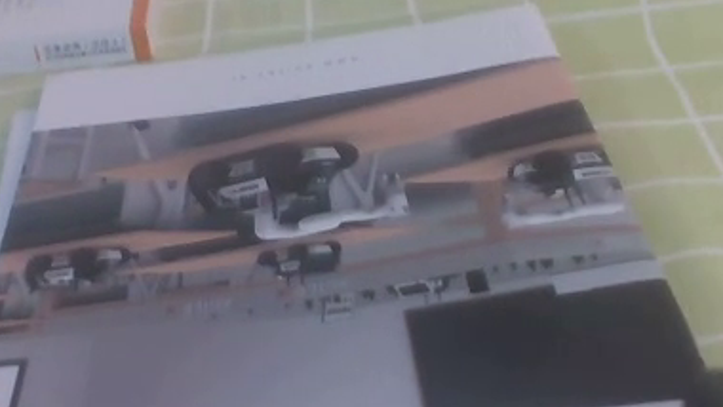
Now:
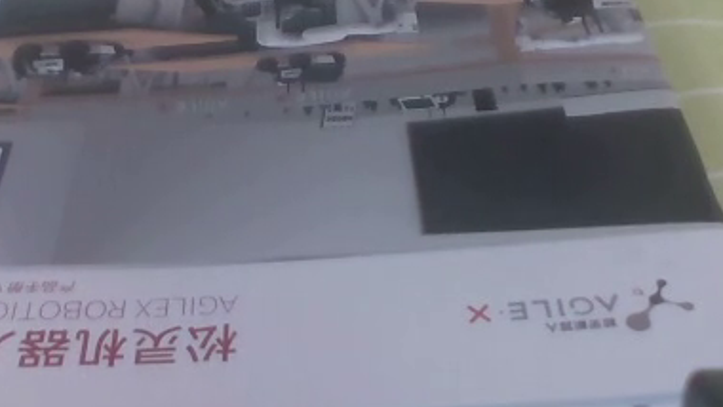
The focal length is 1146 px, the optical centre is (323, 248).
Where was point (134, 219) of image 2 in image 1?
out of view
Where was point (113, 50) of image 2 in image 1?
[119, 255]
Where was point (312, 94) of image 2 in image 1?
[312, 286]
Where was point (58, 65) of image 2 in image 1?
[68, 275]
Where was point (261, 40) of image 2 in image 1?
[260, 234]
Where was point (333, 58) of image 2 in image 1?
[330, 247]
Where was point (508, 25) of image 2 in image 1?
[495, 202]
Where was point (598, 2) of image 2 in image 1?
[578, 173]
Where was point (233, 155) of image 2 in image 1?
[239, 356]
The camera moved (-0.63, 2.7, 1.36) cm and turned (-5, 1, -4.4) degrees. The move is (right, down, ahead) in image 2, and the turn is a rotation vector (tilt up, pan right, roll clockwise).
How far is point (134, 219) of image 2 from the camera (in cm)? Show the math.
Same point in image 1: out of view, so can't triangulate
Depth by eye ≈ 31.2 cm
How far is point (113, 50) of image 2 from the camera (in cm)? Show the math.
Same point in image 1: (119, 255)
Lens distortion: small
With the camera's turn undone = (119, 255) rotated by (5, -1, 4.4) degrees = (101, 138)
Disparity in y = 138 − 50 = 88 px
Pixels from centre = 138 − 248 = -110 px
Depth = (focal length × move down − pixels from centre × move ahead) ÷ disparity = (1146 × 2.7 − (-110) × 1.36) ÷ 88 = (3094.2 − (-149.6)) ÷ 88 = 3243.8 ÷ 88 = 36.9 cm
